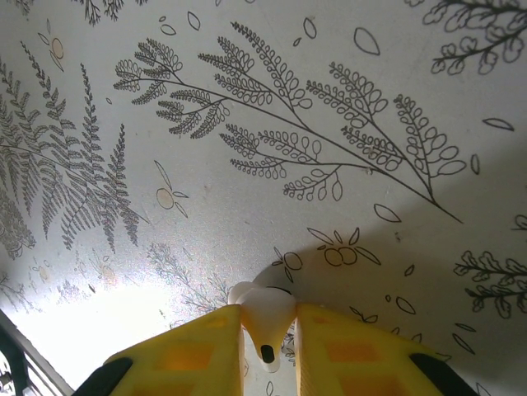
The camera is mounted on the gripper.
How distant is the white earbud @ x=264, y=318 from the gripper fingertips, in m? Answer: 0.006
